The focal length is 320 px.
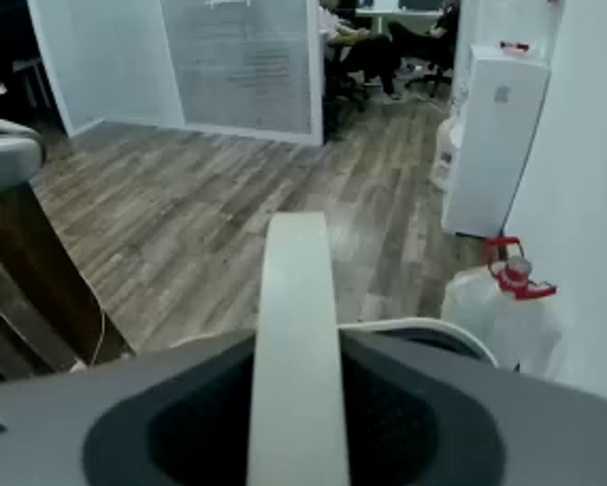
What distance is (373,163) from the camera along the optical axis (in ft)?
6.680

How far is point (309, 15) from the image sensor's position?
165.6cm

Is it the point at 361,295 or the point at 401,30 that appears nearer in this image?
the point at 361,295

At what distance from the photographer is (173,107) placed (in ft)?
8.358

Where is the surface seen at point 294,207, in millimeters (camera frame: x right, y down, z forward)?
(-47, -187, 1720)

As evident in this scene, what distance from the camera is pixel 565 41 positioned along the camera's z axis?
2.324 ft

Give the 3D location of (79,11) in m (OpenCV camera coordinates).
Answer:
(-2.188, -2.106, 2.187)

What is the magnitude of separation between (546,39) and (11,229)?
1647mm

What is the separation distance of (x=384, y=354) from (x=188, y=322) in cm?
123.4

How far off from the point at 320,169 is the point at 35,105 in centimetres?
448.6

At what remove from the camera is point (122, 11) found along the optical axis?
205.6 cm

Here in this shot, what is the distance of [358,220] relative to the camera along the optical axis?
160.9cm

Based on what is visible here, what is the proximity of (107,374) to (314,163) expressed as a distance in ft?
6.831

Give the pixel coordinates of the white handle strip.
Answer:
[286,423]

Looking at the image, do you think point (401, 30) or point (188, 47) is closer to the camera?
point (188, 47)

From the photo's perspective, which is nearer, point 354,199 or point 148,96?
point 354,199

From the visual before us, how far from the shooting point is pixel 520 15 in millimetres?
782

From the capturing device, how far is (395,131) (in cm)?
239.7
